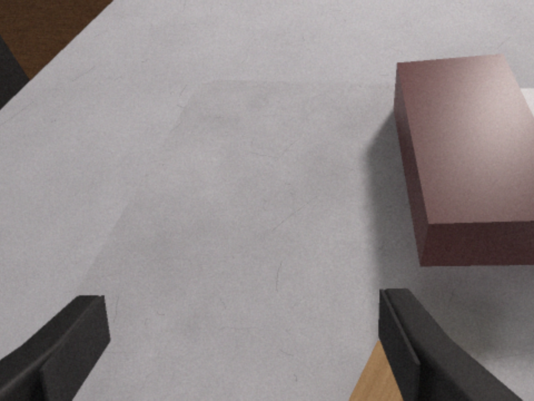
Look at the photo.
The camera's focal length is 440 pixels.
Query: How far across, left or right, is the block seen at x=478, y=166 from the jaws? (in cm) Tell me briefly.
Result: Roughly 8.4 cm right for the block seen at x=478, y=166.
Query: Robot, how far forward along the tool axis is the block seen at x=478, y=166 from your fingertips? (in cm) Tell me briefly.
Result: About 7.4 cm.
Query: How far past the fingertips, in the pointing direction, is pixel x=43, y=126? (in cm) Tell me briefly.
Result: 18.5 cm in the pointing direction.
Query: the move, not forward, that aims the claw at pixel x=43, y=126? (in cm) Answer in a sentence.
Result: Go 14.0 cm left and 2.5 cm up.
